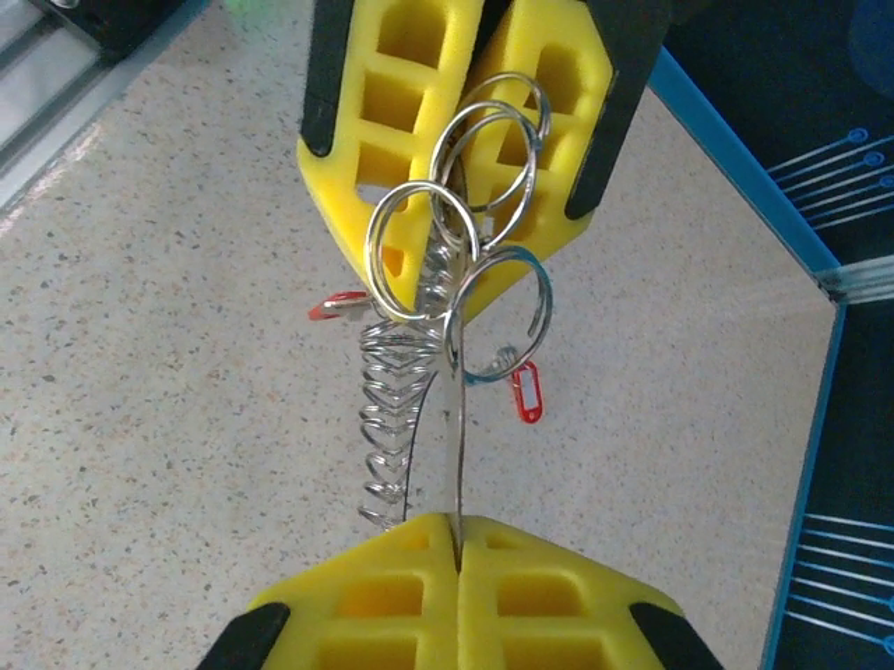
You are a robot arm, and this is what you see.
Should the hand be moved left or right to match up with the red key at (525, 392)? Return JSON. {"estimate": "right"}
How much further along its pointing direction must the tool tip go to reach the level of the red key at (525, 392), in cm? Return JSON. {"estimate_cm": 29.0}
